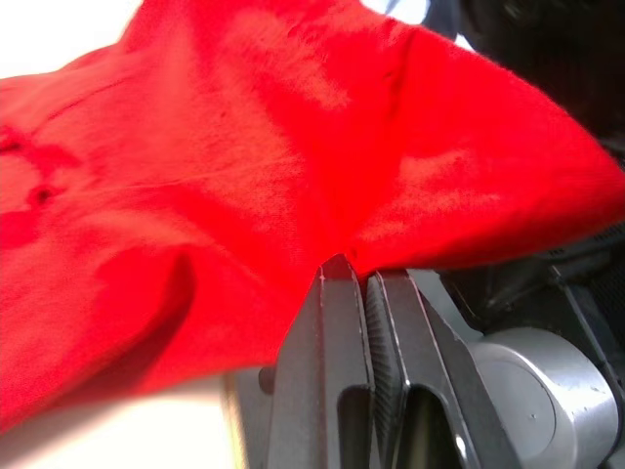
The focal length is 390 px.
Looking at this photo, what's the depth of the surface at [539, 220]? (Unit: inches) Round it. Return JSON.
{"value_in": 3}

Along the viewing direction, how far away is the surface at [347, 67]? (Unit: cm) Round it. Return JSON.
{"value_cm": 10}

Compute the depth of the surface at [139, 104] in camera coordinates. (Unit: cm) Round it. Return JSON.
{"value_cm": 14}

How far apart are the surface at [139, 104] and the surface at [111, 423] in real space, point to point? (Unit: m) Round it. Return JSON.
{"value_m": 0.11}

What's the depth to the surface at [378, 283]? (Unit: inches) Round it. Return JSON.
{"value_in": 3}

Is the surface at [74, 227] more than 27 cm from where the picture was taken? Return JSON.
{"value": false}

